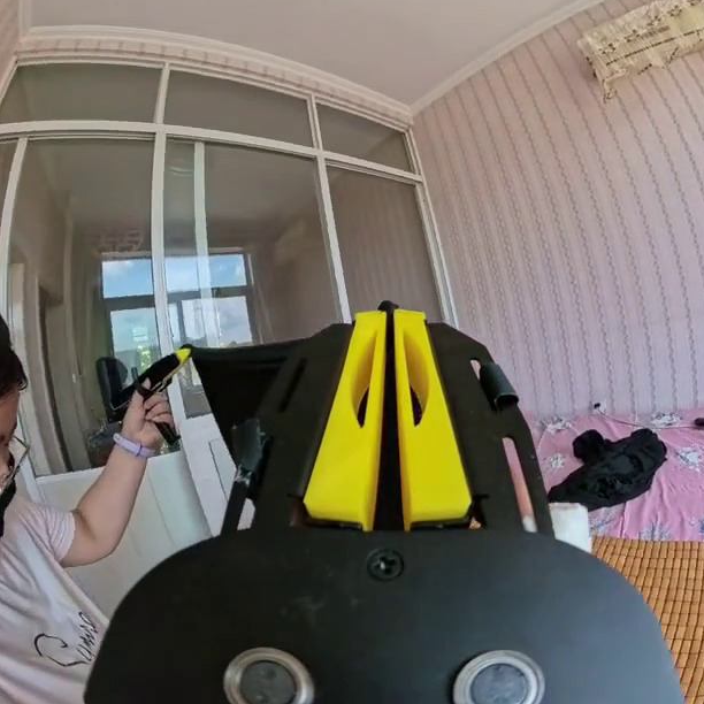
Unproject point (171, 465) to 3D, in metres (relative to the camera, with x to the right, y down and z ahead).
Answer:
(-0.717, 0.461, 1.160)

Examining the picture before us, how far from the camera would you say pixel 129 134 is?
1.163 meters

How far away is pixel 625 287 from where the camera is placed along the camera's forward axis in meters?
1.283

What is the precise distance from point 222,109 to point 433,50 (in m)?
1.423

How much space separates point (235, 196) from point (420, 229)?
1.357 meters

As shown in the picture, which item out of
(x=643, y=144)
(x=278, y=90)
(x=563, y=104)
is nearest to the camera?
(x=643, y=144)

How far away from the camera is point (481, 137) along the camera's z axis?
175.8 cm

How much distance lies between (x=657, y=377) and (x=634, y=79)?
1617 millimetres

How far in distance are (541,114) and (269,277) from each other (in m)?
1.911

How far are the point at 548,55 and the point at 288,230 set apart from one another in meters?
1.988

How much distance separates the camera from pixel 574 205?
1.402 meters

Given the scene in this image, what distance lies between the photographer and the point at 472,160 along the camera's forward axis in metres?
1.860

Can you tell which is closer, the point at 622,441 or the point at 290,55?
the point at 622,441

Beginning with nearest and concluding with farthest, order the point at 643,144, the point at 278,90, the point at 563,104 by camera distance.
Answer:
the point at 643,144
the point at 563,104
the point at 278,90

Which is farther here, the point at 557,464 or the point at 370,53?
the point at 370,53

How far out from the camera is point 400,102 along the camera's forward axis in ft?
6.890

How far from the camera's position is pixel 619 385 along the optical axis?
138.9cm

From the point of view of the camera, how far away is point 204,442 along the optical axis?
1.203 metres

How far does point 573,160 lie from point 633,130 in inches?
15.57

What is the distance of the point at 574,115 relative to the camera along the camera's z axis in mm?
1223

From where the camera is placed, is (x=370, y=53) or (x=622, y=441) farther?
(x=370, y=53)

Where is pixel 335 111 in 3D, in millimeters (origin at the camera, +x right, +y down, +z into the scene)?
(-153, -1674, 1881)

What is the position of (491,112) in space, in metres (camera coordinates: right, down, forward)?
(0.910, -1.574, 1.638)
